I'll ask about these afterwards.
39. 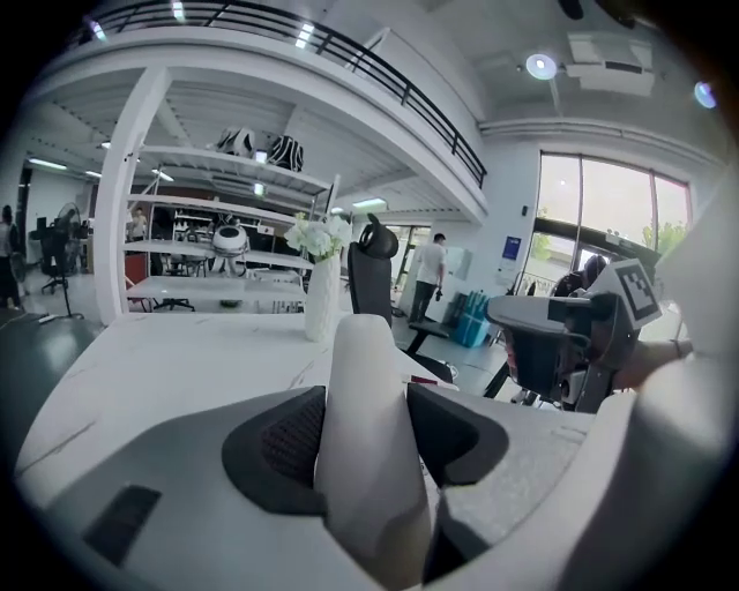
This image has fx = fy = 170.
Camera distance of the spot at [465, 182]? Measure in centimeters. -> Approximately 239.7 cm.
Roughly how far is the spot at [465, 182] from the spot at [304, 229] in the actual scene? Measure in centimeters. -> Roughly 326.4 cm.
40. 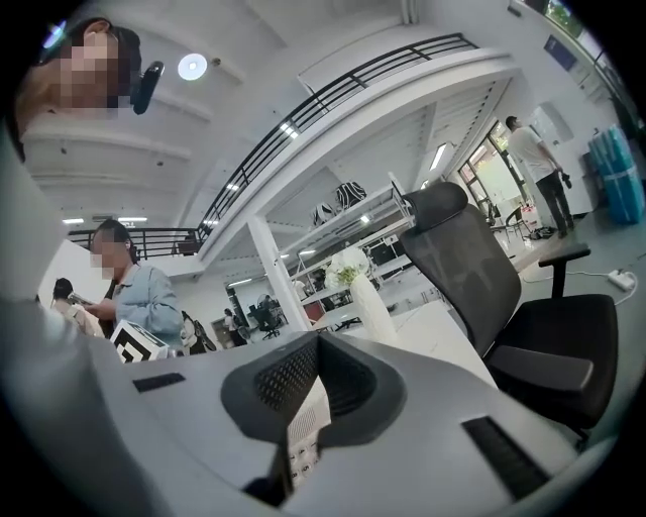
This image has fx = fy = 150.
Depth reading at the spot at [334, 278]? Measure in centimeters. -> Somewhere near 36.1 cm.
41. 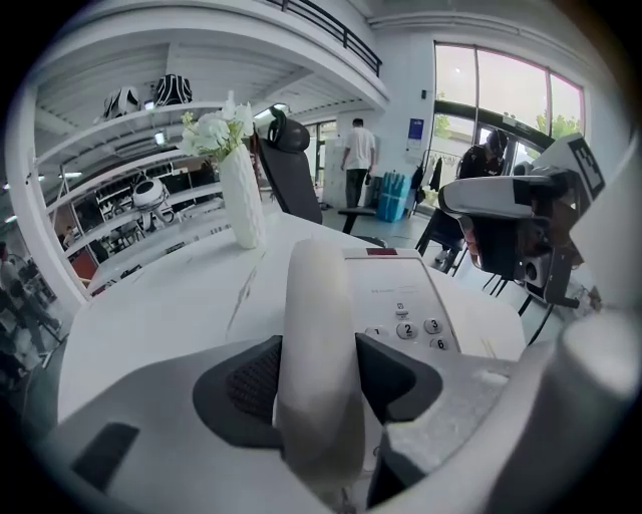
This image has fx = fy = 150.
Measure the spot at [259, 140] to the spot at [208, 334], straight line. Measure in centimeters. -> 53.0 cm
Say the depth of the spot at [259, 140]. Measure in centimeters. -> The spot at [259, 140] sits about 39.1 cm away.
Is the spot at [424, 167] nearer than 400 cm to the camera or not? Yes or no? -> Yes
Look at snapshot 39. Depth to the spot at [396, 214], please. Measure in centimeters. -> The spot at [396, 214] sits about 494.1 cm away.
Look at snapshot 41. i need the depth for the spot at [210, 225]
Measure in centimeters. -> The depth is 151.4 cm.
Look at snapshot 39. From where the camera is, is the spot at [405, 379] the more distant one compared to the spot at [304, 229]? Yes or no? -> No
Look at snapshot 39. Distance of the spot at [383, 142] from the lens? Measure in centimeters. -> It's about 162.9 cm away.
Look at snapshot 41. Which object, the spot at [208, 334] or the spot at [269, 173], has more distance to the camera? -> The spot at [269, 173] sits farther back.
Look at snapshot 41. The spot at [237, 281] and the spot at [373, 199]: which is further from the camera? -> The spot at [373, 199] lies farther out.
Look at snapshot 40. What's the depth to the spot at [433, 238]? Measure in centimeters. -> Around 49.0 cm.
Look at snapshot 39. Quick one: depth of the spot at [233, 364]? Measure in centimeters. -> The spot at [233, 364] sits about 24.6 cm away.
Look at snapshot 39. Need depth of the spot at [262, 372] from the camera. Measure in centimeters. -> Somewhere near 25.3 cm.
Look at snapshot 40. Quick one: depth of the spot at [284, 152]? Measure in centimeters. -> Roughly 187.5 cm.
